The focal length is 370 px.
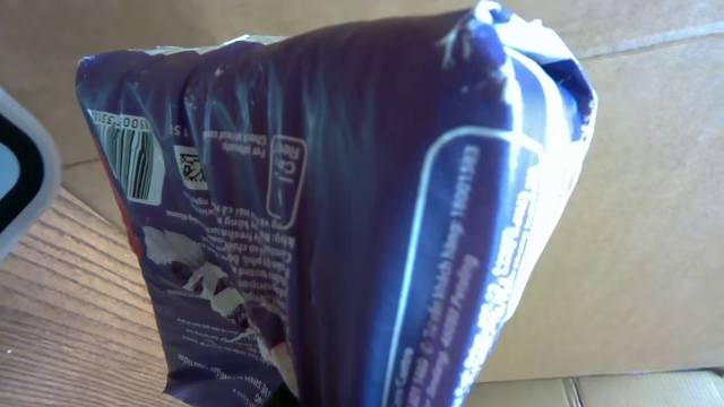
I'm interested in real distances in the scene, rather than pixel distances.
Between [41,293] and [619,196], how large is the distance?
37.2cm

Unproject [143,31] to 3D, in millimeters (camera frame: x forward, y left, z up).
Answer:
(171, 101, 80)

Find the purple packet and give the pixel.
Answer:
(338, 204)

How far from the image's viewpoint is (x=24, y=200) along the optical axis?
118 millimetres

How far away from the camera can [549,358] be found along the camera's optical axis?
59.5 centimetres

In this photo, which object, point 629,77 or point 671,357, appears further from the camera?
point 671,357

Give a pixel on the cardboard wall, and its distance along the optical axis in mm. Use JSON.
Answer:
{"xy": [645, 226], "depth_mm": 296}

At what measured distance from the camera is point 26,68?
0.183m

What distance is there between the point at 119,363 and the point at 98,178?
12.1cm

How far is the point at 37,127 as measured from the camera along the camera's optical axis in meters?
0.119

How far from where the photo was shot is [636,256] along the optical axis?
33.2 cm

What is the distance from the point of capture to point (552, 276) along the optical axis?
37.1 centimetres

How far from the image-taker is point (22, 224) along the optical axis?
0.389 feet

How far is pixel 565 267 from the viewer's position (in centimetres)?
35.4

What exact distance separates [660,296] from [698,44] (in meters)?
0.338

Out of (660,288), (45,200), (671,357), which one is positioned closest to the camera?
(45,200)

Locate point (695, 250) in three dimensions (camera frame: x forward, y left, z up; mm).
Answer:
(323, -299, -43)

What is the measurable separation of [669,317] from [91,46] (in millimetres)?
617

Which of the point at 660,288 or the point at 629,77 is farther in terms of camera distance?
the point at 660,288
